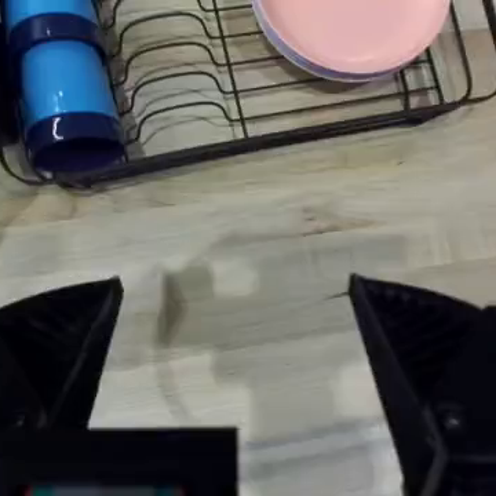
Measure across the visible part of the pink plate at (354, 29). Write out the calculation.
Physical size ≈ 13.7 cm
Opposite edges: (270, 41), (431, 41)
Size in pixels = 431 - 270 = 161 px
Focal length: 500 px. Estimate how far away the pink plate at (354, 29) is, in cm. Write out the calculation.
Distance from the camera = focal length × physical size / size in pixels = 500 × 13.7 / 161 = 42.5 cm
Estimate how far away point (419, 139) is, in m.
0.482
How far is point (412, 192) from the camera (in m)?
0.476
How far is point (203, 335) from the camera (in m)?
0.448
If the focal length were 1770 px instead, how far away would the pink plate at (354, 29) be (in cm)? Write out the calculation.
Distance from the camera = focal length × physical size / size in pixels = 1770 × 13.7 / 161 = 150.6 cm
